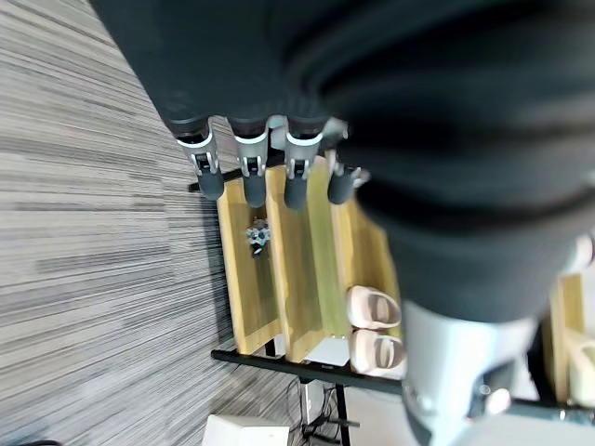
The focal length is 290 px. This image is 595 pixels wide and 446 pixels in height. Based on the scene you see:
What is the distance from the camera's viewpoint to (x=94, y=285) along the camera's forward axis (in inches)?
24.87

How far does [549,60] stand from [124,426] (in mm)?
887

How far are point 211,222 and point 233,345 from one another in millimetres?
421

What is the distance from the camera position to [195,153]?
0.462ft

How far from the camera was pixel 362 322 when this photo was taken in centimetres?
68.9

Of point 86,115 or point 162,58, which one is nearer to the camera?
point 162,58

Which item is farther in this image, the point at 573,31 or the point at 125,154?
the point at 125,154

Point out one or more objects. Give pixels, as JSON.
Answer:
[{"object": "rack", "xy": [319, 251]}]

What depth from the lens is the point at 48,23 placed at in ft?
1.901

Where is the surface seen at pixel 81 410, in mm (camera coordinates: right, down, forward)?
(-453, 347, 592)

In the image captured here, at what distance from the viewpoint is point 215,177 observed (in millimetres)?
165

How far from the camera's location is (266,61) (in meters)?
0.061

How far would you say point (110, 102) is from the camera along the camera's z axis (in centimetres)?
68.4

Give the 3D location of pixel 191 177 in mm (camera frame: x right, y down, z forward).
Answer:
(-336, -198, 877)

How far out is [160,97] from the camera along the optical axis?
8.2 cm

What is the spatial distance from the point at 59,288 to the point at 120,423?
13.25 inches

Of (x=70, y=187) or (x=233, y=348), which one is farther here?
(x=233, y=348)

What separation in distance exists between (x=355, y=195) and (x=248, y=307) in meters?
0.896
